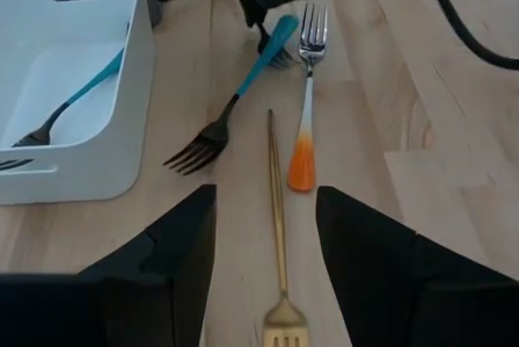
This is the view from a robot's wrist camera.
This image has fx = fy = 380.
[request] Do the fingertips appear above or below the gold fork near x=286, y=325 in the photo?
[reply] above
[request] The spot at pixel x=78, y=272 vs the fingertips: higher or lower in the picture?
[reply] lower
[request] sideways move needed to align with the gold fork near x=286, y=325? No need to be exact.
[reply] 2 cm to the right
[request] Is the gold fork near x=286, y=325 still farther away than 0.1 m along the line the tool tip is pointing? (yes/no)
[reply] no
